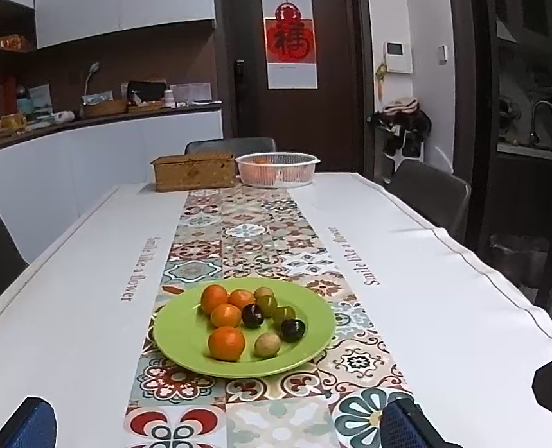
Find the distance between the white basket at (277, 169) and the camera. (in inches)
45.5 inches.
From where the camera is, is the woven box at (194, 172) the more distant one compared to the spot at pixel (42, 385)?
Yes.
Estimate the camera's range to the green plate at (184, 344). (in inches)
16.7 inches.
How far into the scene is the spot at pixel (459, 396), counting from the camera, in inches?
13.8 inches.
From where this photo was taken, how far away is the spot at pixel (294, 42), in inches?
95.6 inches.
What's the camera depth reading for the spot at pixel (384, 325), in inches?
19.0 inches.
Could you tell me how far apart the white basket at (277, 169) and the spot at pixel (384, 325) really are, in inches?
29.3 inches.
